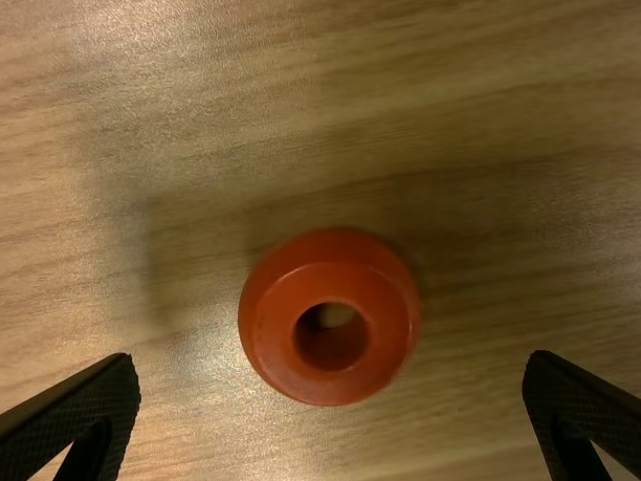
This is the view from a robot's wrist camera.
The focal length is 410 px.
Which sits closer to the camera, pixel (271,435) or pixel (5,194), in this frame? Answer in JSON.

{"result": "pixel (5,194)"}

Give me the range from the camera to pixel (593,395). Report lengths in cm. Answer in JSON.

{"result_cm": 6.5}

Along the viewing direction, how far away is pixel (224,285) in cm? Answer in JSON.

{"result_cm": 10.7}

